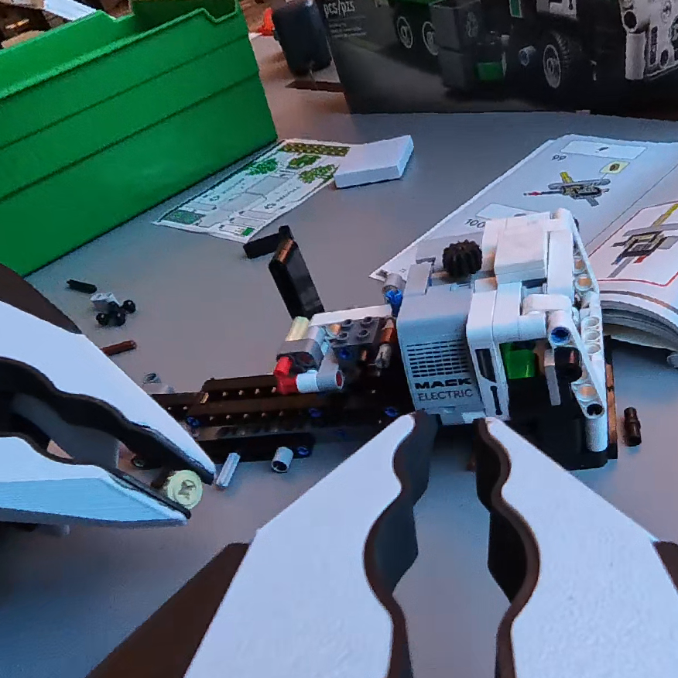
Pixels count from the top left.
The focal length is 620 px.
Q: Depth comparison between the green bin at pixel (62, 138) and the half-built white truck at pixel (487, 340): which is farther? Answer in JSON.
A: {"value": "green bin"}
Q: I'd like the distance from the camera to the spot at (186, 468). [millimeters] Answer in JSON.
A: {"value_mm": 208}
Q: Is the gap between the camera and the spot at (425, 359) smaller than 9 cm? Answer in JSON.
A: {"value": false}
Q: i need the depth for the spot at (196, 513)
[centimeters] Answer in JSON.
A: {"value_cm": 26.2}
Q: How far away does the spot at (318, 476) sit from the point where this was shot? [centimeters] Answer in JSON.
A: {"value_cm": 25.5}
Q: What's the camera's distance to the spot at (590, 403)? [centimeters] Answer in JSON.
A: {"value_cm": 19.2}
